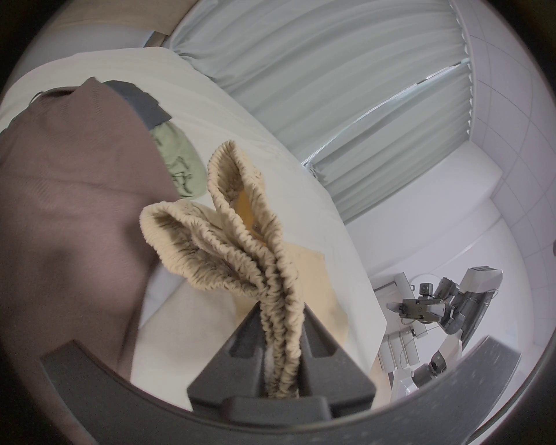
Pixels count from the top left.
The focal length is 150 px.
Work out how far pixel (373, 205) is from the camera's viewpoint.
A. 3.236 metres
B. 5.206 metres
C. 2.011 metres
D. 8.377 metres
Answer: C. 2.011 metres
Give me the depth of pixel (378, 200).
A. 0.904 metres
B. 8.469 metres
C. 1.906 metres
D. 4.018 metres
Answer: C. 1.906 metres
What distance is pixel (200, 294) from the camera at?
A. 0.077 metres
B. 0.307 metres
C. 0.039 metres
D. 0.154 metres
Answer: D. 0.154 metres
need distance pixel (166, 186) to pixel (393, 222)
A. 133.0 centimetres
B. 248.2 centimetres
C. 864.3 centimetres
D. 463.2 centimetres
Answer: B. 248.2 centimetres
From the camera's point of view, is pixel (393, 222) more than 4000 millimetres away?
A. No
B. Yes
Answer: A. No
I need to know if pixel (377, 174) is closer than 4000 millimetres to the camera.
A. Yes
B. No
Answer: A. Yes
